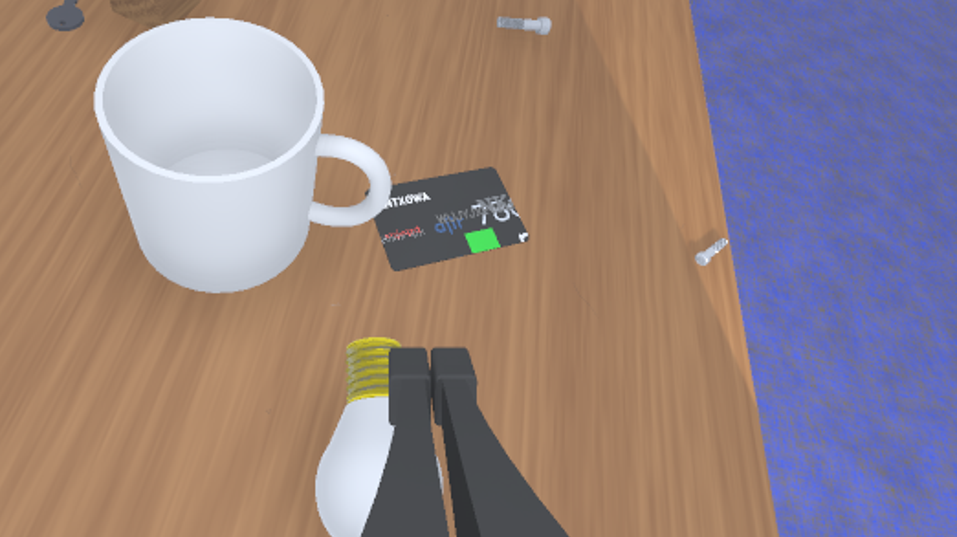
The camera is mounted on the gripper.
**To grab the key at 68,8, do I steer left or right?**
left

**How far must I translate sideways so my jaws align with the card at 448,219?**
24 mm to the right

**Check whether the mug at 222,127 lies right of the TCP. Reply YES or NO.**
NO

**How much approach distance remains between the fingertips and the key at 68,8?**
266 mm

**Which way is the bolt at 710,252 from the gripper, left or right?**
right

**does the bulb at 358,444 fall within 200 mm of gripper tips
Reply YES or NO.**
YES

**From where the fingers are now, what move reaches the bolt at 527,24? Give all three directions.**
93 mm to the right, 117 mm up and 327 mm forward

